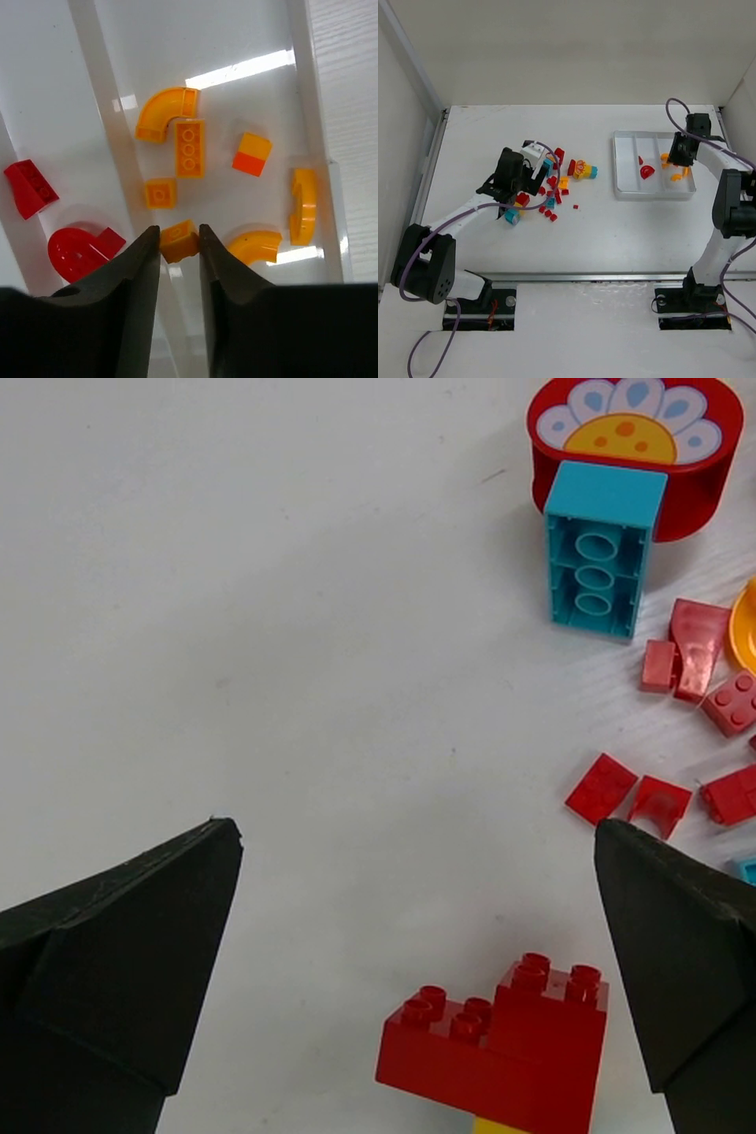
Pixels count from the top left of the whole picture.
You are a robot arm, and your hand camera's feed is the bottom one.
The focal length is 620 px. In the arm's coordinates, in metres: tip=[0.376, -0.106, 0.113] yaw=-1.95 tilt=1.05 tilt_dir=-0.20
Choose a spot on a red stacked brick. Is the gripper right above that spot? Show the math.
Red stacked brick: pixel (494, 1050)
Where the gripper would land: (497, 835)
Gap right in the picture: about 0.011 m
Gap up in the picture: about -0.061 m
Picture right, in the arm's axes = (cos(yaw), sin(yaw)) = (cos(-1.95), sin(-1.95)) = (-0.370, -0.929)
Picture up, in the arm's axes = (-sin(yaw), cos(yaw)) = (0.929, -0.370)
Move = gap right * picture right + gap up * picture up = 0.011 * (-0.370, -0.929) + (-0.061) * (0.929, -0.370) = (-0.061, 0.012) m
Target = tip + move = (0.376, -0.106) + (-0.061, 0.012) = (0.315, -0.094) m
Distance to move = sqrt((-0.061)^2 + 0.012^2) = 0.062 m
Lined up (within 0.02 m)? 0.062 >= 0.02, so no
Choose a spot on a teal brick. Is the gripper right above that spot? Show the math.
Teal brick: pixel (602, 550)
Where the gripper would land: (497, 835)
Gap right in the picture: about 0.046 m
Gap up in the picture: about 0.087 m
Picture right, in the arm's axes = (cos(yaw), sin(yaw)) = (cos(-1.95), sin(-1.95)) = (-0.370, -0.929)
Picture up, in the arm's axes = (-sin(yaw), cos(yaw)) = (0.929, -0.370)
Move = gap right * picture right + gap up * picture up = 0.046 * (-0.370, -0.929) + 0.087 * (0.929, -0.370) = (0.064, -0.075) m
Target = tip + move = (0.376, -0.106) + (0.064, -0.075) = (0.440, -0.181) m
Distance to move = sqrt(0.064^2 + (-0.075)^2) = 0.099 m
Lined up (within 0.02 m)? 0.099 >= 0.02, so no
